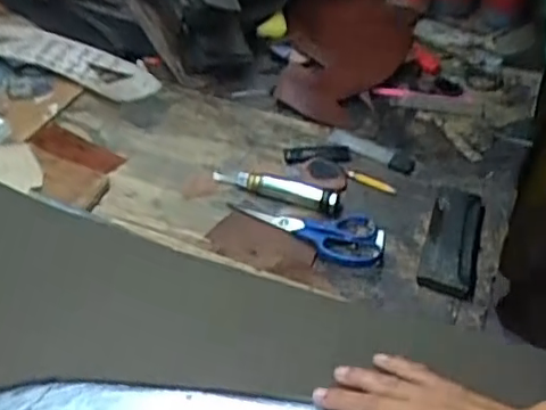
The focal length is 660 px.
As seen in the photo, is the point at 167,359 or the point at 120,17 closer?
the point at 167,359

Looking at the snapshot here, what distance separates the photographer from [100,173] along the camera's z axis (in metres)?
0.743

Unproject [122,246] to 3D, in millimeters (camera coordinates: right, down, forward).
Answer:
(-155, 43, 680)

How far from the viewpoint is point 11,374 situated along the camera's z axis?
0.816 meters

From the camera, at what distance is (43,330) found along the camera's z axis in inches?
30.82

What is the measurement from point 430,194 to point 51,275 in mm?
442

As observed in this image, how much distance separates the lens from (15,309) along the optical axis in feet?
2.571

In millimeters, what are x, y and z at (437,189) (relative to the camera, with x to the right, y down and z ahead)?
(193, -18, 766)

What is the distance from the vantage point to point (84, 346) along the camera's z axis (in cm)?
78.1

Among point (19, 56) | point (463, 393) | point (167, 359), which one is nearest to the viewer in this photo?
point (463, 393)

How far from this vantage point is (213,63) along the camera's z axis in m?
0.872

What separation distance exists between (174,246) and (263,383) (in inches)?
7.92

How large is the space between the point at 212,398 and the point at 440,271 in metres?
0.263

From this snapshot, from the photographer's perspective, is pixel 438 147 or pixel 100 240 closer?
pixel 100 240

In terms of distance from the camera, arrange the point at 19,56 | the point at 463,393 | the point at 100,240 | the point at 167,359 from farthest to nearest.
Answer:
the point at 19,56
the point at 167,359
the point at 100,240
the point at 463,393

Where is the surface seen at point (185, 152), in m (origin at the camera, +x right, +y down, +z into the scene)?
(-0.104, -0.063, 0.792)

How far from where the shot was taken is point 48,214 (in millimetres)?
705

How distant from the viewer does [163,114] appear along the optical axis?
856 mm

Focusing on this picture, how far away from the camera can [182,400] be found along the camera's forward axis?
0.543 m

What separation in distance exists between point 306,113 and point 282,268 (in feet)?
0.894

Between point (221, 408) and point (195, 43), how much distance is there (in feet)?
1.612

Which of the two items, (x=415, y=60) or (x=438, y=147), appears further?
(x=415, y=60)

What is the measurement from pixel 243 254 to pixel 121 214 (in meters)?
0.150
